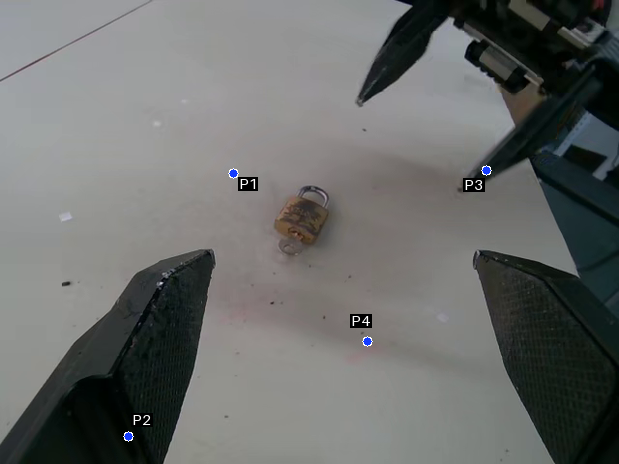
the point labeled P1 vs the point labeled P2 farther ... the point labeled P1
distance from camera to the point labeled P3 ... 17 cm
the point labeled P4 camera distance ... 16 cm
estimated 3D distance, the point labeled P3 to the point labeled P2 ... 17 cm
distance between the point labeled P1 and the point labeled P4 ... 13 cm
